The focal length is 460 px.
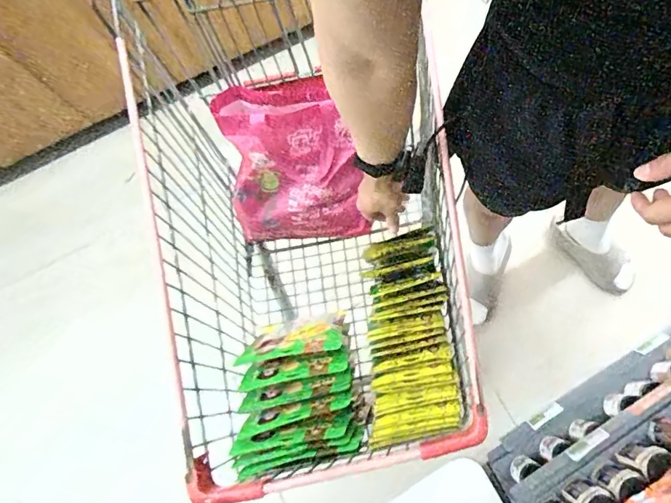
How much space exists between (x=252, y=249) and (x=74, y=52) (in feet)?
2.613

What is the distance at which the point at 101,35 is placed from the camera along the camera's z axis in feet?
4.514

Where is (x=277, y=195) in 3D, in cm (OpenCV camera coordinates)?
(-10.0, -11.2, 87.5)

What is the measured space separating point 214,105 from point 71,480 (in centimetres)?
67.4

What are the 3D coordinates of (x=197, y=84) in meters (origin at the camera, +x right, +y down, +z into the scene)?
(-0.235, -0.300, 0.831)

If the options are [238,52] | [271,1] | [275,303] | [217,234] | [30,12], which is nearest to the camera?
[271,1]

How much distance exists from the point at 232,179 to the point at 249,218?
12.0 centimetres

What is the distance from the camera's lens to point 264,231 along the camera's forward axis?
918mm

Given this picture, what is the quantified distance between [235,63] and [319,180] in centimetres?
23.9

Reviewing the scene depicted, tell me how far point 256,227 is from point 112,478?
53.0 cm

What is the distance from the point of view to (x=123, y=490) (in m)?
1.014

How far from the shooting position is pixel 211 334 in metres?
0.731

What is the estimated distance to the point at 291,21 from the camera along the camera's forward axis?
28.18 inches

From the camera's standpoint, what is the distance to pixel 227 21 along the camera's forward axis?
71.3 cm

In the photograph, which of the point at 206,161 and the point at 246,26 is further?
the point at 206,161

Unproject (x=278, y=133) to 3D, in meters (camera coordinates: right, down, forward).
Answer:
(-0.086, -0.195, 0.744)

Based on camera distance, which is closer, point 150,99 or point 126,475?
point 150,99

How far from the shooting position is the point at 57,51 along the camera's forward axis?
1.234 m

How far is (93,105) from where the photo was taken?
1484 millimetres

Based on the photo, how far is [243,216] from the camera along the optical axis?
90.9 centimetres

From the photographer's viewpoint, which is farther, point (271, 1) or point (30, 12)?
point (30, 12)

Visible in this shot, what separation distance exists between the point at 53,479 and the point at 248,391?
389 mm

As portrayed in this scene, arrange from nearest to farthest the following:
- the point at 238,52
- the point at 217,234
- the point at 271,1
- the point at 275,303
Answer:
the point at 271,1
the point at 238,52
the point at 217,234
the point at 275,303
